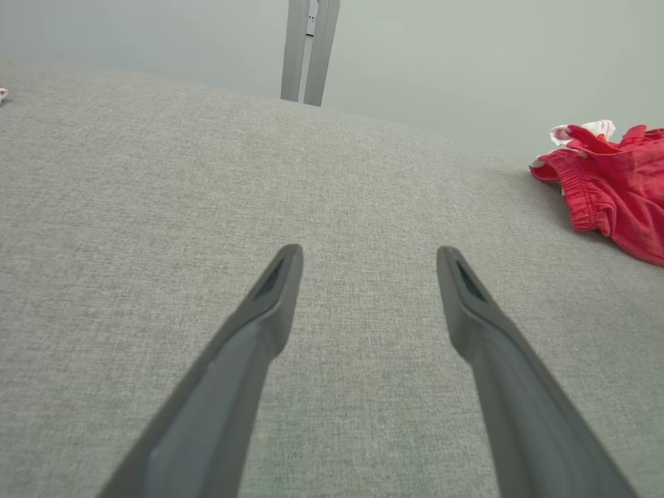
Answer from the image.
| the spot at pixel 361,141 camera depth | 12.8 inches |
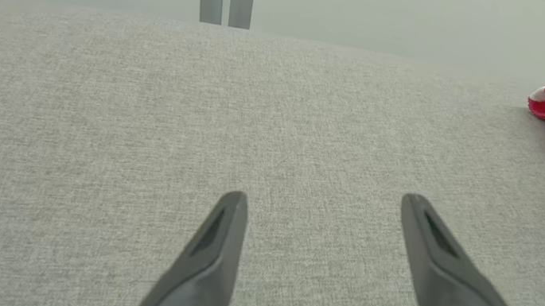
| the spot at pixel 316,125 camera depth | 9.6 inches |
